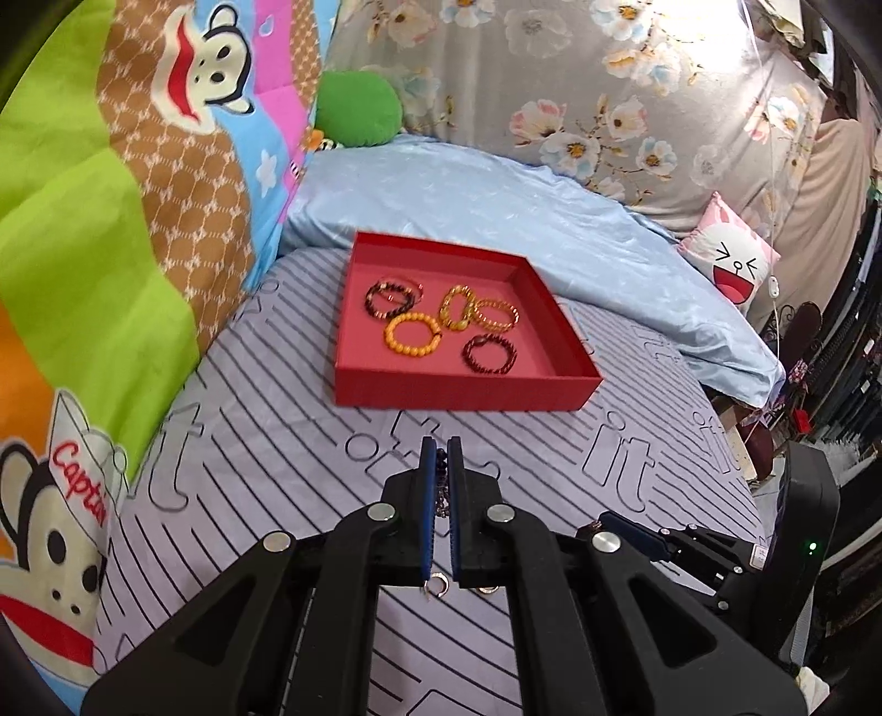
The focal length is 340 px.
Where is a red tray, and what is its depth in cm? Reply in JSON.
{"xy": [396, 384], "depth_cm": 25.8}
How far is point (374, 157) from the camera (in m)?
0.743
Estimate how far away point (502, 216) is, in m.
0.611
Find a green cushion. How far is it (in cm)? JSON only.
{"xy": [356, 105], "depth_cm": 75.8}
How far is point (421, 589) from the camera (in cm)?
18.4
